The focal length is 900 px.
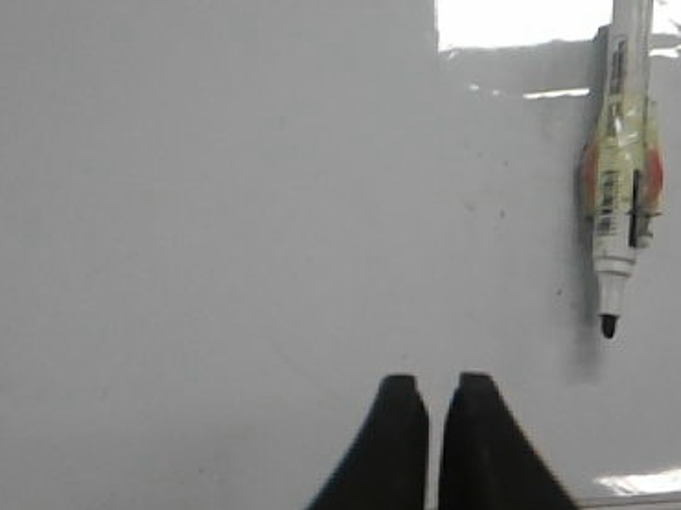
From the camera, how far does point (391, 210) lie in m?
0.330

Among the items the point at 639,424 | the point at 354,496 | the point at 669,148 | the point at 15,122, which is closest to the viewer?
the point at 354,496

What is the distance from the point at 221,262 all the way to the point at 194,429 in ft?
0.188

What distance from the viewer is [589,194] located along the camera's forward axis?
1.020 feet

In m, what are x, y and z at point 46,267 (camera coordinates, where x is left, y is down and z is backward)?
(0.102, 0.004, -0.335)

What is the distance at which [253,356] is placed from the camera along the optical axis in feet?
1.056

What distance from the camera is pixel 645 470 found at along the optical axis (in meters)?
0.303

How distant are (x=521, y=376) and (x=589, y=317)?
0.032 metres

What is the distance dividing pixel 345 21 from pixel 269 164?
0.213 feet

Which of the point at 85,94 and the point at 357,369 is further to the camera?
the point at 85,94

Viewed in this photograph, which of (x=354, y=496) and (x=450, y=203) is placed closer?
(x=354, y=496)

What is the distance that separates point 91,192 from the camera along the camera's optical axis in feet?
1.118

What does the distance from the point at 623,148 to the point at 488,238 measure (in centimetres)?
5.8

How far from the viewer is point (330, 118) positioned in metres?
0.341

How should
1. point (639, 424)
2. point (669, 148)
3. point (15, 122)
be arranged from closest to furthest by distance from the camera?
point (639, 424) < point (669, 148) < point (15, 122)

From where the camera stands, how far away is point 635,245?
30.0 centimetres

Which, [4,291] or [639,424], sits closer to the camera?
[639,424]

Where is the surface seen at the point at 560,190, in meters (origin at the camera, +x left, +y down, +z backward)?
(-0.081, -0.023, -0.327)

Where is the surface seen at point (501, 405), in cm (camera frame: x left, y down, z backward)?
(-1.8, 1.7, -10.2)

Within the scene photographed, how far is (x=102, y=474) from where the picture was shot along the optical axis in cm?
31.7

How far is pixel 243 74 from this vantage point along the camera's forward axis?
0.348 meters

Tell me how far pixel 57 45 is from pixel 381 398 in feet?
0.958

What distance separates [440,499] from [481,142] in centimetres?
24.0
